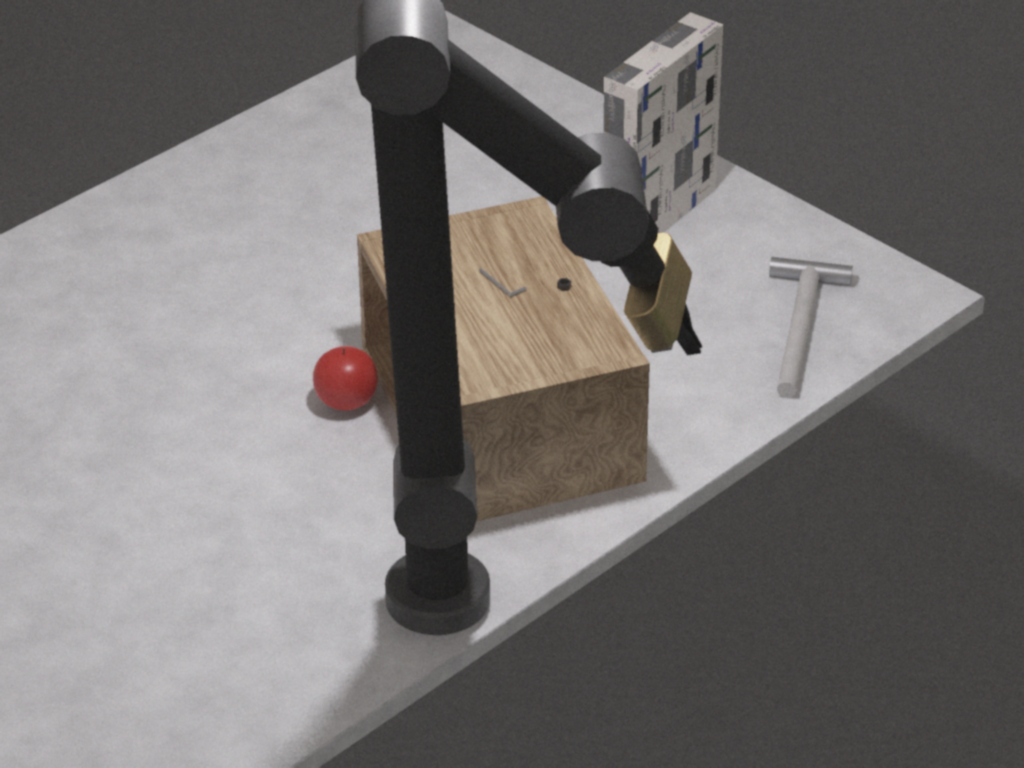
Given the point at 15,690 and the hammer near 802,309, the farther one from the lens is the hammer near 802,309.
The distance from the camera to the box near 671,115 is 3.77 m.
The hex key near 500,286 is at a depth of 3.47 m.
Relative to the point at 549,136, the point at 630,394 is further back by 0.51 m.
